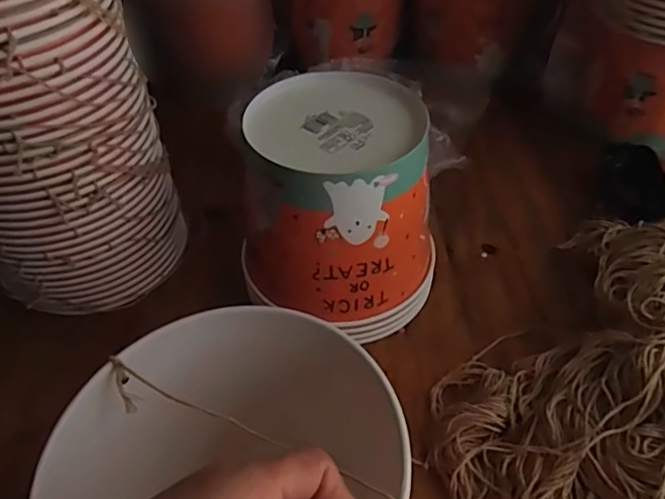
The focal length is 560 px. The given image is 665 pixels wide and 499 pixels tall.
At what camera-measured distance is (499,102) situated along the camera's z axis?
65.3 cm

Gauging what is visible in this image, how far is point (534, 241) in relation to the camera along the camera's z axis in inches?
20.48

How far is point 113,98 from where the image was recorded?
385mm

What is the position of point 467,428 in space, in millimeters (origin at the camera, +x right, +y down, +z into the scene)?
(91, 119, 375)

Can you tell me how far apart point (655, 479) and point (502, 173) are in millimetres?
350

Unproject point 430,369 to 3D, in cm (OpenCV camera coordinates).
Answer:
(7.6, 9.2, 43.2)

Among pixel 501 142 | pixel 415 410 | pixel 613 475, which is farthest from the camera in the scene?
pixel 501 142

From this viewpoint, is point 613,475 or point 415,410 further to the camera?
point 415,410

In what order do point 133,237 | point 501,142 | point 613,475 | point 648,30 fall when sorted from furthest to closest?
1. point 501,142
2. point 648,30
3. point 133,237
4. point 613,475

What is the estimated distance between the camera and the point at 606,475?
0.329m

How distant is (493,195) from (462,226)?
0.063 metres

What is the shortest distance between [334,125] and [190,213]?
0.691 feet

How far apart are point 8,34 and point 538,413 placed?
39.2 cm

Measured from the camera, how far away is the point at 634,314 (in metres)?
0.385

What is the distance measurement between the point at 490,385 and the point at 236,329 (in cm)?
19.3

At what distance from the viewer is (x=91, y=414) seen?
10.72 inches

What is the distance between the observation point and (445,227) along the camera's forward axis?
21.04 inches

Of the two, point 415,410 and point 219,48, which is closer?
point 415,410

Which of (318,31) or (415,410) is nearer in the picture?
(415,410)

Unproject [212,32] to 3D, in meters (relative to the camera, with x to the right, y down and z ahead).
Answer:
(-0.141, -0.255, 0.661)

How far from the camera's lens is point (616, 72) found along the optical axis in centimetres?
56.1

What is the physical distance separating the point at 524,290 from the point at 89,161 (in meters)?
0.355

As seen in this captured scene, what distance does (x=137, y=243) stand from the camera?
459 millimetres
